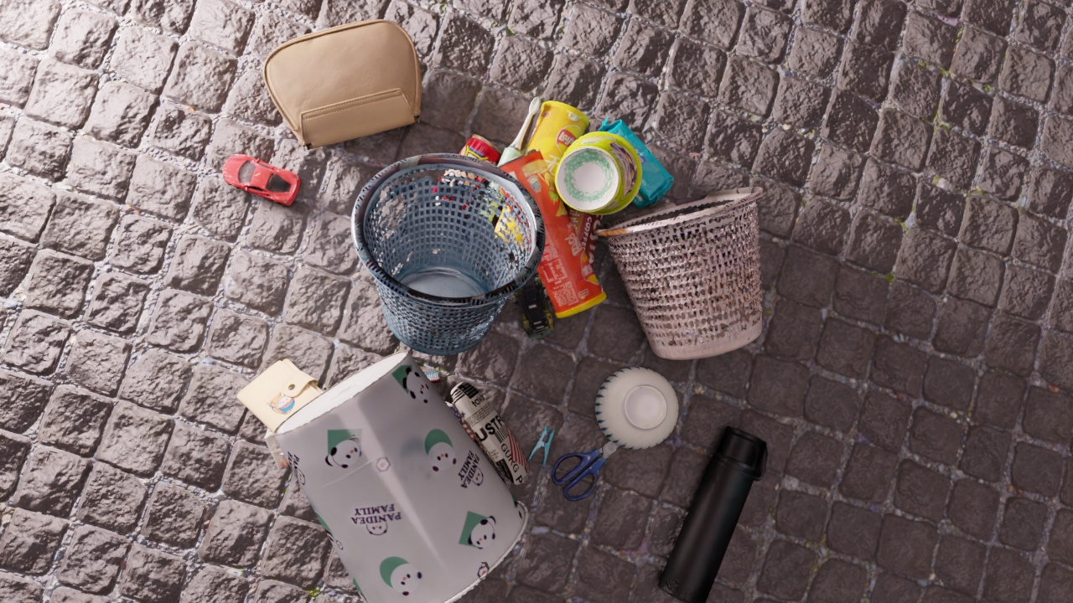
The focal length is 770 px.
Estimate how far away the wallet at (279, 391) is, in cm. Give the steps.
Edge pixels: (253, 414), (305, 372)
Real size parallel to the image plane ≈ 8.8 cm
Size in pixels = √((305 − 253)² + (414 − 372)²) = 67 px
Depth = focal length × real size / size in pixels = 770 × 8.8 / 67 = 101.1 cm
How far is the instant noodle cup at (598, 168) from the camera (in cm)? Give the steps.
Edge pixels: (554, 174), (642, 174)
Real size parallel to the image plane ≈ 11.2 cm
Size in pixels = 642 − 554 = 88 px
Depth = focal length × real size / size in pixels = 770 × 11.2 / 88 = 98.0 cm
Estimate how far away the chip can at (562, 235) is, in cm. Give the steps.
Edge pixels: (529, 152), (584, 310)
Real size parallel to the image plane ≈ 21.9 cm
Size in pixels = √((584 − 529)² + (310 − 152)²) = 167 px
Depth = focal length × real size / size in pixels = 770 × 21.9 / 167 = 101.0 cm
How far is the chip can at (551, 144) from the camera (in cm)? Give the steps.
Edge pixels: (585, 114), (589, 258)
Real size parallel to the image plane ≈ 20.3 cm
Size in pixels = √((589 − 585)² + (258 − 114)²) = 144 px
Depth = focal length × real size / size in pixels = 770 × 20.3 / 144 = 108.5 cm
